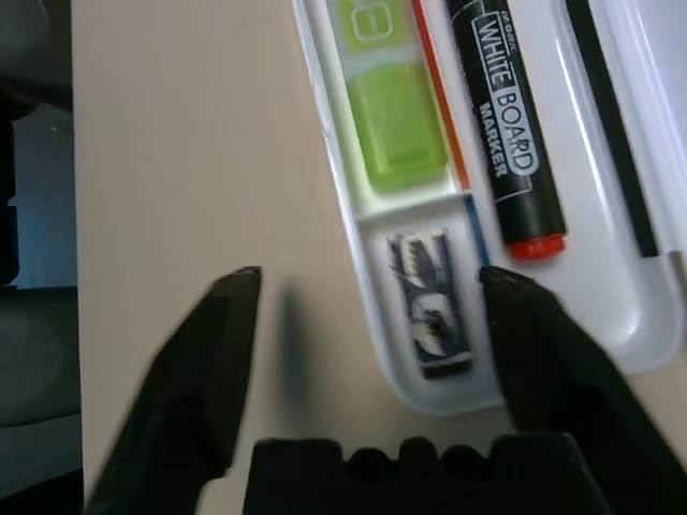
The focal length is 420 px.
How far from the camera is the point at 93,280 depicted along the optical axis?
5.57 inches

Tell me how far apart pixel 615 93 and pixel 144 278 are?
15.9 cm

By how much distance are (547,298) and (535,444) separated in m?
0.04

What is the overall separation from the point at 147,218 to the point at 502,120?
0.12m

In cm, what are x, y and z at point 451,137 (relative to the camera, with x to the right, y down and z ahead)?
(3.5, -3.6, 12.9)

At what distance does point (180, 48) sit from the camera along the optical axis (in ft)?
0.48

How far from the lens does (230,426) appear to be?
8.9 centimetres

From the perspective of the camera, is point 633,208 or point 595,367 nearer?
point 595,367

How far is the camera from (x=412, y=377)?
0.422 ft

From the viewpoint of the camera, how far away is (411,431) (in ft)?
0.42

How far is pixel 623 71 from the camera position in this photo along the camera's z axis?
125 millimetres

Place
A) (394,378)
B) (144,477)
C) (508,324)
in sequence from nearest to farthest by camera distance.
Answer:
(144,477), (508,324), (394,378)

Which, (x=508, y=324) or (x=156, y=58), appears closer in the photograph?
(x=508, y=324)

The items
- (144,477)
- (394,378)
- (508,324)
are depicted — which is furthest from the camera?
(394,378)

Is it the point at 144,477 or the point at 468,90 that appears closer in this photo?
the point at 144,477

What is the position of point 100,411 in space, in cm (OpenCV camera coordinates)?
(-7.8, 5.1, 13.8)

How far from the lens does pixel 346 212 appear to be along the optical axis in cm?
13.3

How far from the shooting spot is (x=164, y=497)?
0.07 meters

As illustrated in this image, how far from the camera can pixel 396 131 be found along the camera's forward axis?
0.13m

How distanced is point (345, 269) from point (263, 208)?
1.32 inches

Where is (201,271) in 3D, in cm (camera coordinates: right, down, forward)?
(-4.5, 0.5, 13.9)

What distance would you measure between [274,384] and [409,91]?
101 mm
